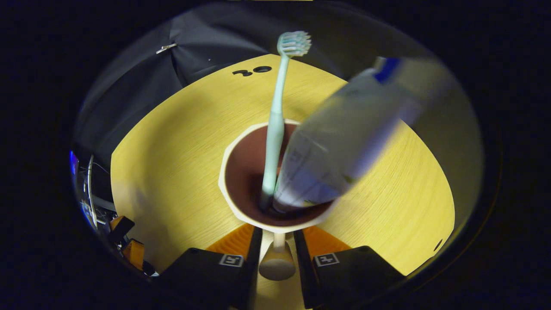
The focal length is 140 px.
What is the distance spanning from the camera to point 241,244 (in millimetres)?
81

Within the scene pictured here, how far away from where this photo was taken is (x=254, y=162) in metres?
0.111

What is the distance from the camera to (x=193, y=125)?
0.262 metres

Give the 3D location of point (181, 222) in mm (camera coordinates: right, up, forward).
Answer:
(-161, -121, 169)

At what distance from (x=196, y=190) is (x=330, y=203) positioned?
0.205 metres

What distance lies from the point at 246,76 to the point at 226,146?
27.9 centimetres

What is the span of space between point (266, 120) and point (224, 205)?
7.01 inches

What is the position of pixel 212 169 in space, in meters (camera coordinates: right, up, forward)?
(-0.105, -0.020, 0.209)

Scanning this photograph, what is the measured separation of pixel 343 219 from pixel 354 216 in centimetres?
1.8

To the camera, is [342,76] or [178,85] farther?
[178,85]

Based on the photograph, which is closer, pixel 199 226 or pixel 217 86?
pixel 199 226

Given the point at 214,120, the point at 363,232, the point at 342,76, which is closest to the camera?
the point at 363,232

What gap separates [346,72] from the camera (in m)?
0.265

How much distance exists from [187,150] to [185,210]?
0.129 metres

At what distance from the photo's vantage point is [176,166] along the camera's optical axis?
0.218m

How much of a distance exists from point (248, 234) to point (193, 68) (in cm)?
87.5

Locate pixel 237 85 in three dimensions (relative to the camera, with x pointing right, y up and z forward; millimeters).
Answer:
(-105, 226, 318)

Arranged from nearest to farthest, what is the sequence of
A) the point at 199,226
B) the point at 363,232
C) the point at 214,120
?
the point at 363,232, the point at 199,226, the point at 214,120

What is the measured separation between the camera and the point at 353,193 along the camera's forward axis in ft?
0.567

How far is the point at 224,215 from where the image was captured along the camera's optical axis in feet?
0.572

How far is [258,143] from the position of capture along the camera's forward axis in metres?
0.102

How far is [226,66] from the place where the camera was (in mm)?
538

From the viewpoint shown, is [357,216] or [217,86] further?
[217,86]
